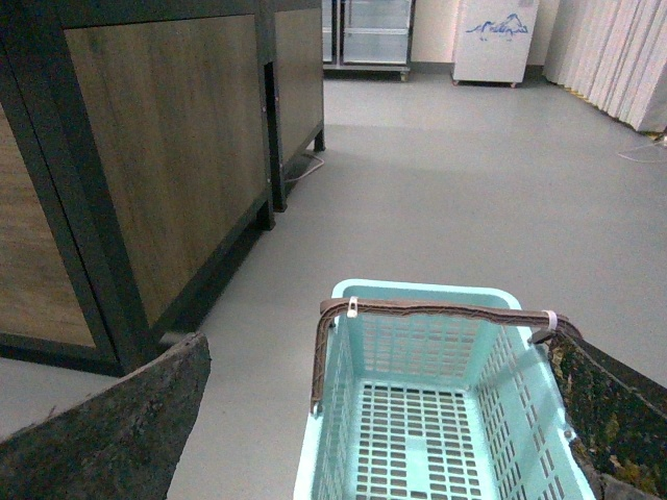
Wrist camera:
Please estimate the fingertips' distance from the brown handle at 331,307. 35.6cm
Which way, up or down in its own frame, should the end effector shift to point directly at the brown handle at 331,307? down
